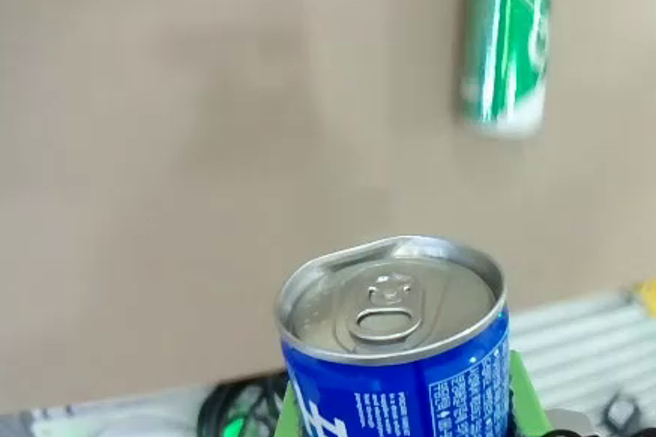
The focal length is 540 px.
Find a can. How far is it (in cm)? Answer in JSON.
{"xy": [394, 325], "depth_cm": 10.9}
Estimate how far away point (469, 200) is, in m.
0.373
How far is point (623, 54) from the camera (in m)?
0.371
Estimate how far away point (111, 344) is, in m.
0.335
